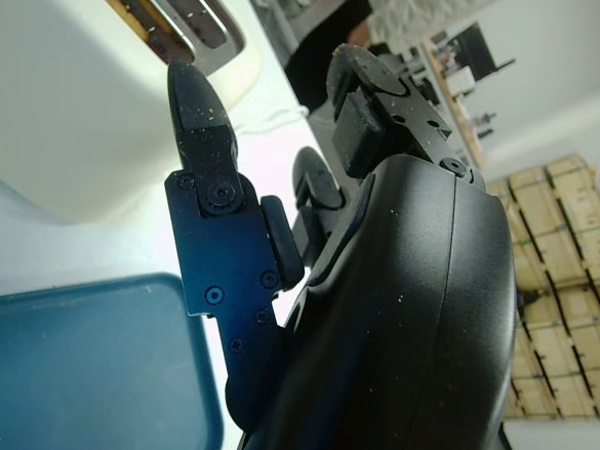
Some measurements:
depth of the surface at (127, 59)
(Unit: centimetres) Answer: 12.9 cm
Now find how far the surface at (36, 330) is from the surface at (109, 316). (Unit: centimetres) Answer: 4.2 cm
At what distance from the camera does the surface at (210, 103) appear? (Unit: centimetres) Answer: 8.8 cm
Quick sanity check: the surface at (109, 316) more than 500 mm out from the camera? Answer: nope
